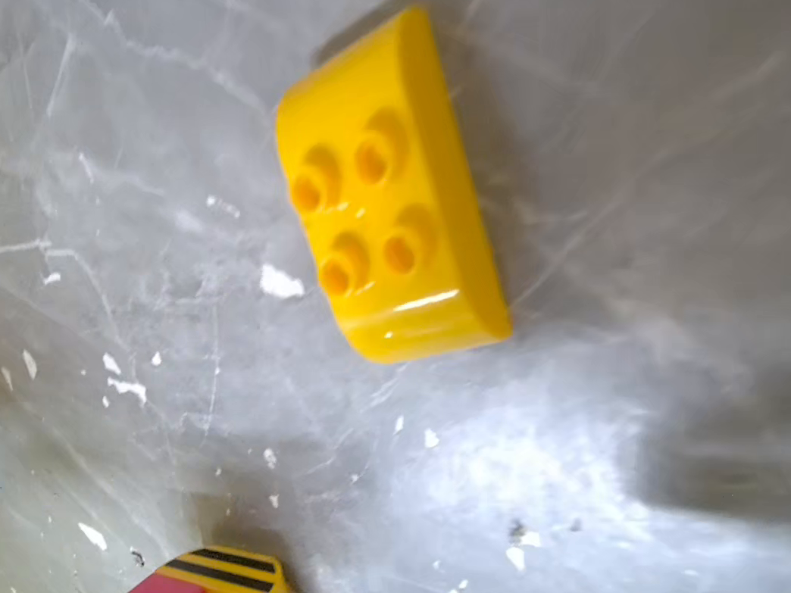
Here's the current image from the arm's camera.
Prompt: Tell me how wide the loose yellow brick is.
a: 2 cm b: 4 cm
Response: b

Prompt: Could you estimate how far the loose yellow brick is from the camera?
a: 6 cm b: 10 cm
Response: b

